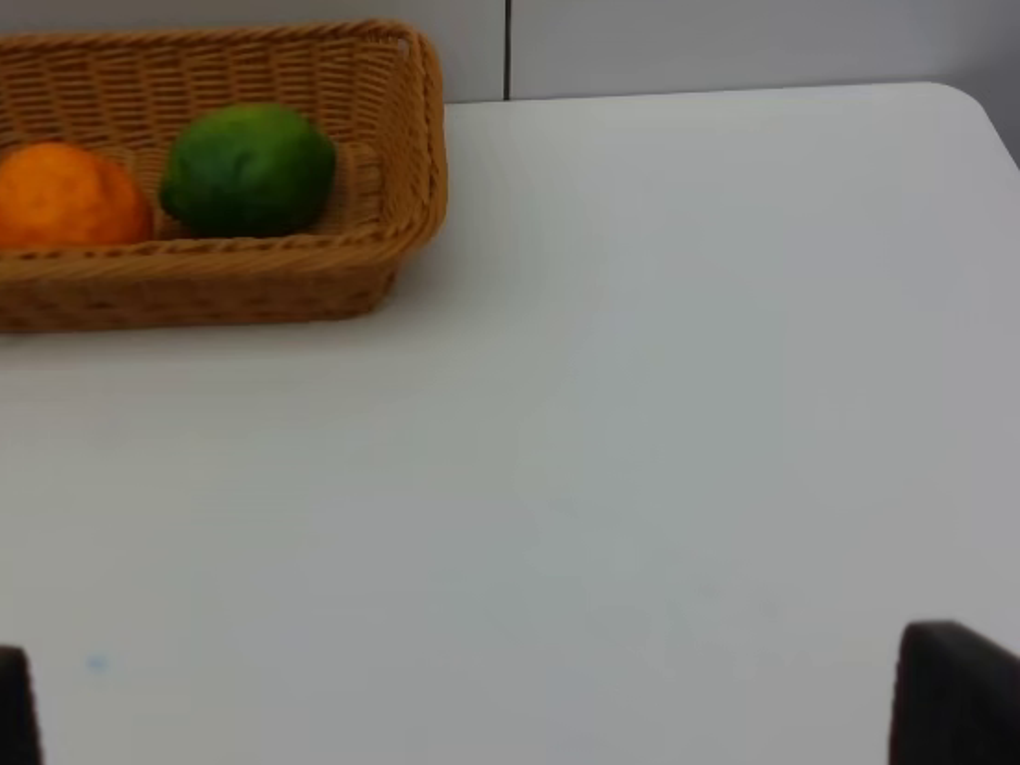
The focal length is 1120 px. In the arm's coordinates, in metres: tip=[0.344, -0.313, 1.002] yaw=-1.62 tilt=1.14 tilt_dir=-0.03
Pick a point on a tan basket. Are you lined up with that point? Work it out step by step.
Tan basket: at (134, 300)
Where the gripper would land if lowered straight down: below the image
Error right in the image: about -0.139 m
Error up in the image: about 0.336 m
Image right, in the arm's axes = (cos(yaw), sin(yaw)) = (cos(-1.62), sin(-1.62)) = (-0.049, -0.999)
Image up, in the arm's axes = (-sin(yaw), cos(yaw)) = (0.999, -0.049)
Move = error right * image right + error up * image up = -0.139 * (-0.049, -0.999) + 0.336 * (0.999, -0.049) = (0.342, 0.122) m
Target = tip + move = (0.344, -0.313) + (0.342, 0.122) = (0.686, -0.191) m
Length of the move = sqrt(0.342^2 + 0.122^2) = 0.363 m
Lined up (within 0.02 m)? 0.363 >= 0.02, so no
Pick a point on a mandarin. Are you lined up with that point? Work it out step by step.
Mandarin: at (63, 195)
Where the gripper would land if lowered straight down: below the image
Error right in the image: about -0.163 m
Error up in the image: about 0.355 m
Image right, in the arm's axes = (cos(yaw), sin(yaw)) = (cos(-1.62), sin(-1.62)) = (-0.049, -0.999)
Image up, in the arm's axes = (-sin(yaw), cos(yaw)) = (0.999, -0.049)
Move = error right * image right + error up * image up = -0.163 * (-0.049, -0.999) + 0.355 * (0.999, -0.049) = (0.363, 0.145) m
Target = tip + move = (0.344, -0.313) + (0.363, 0.145) = (0.707, -0.168) m
Length of the move = sqrt(0.363^2 + 0.145^2) = 0.391 m
Lined up (within 0.02 m)? 0.391 >= 0.02, so no
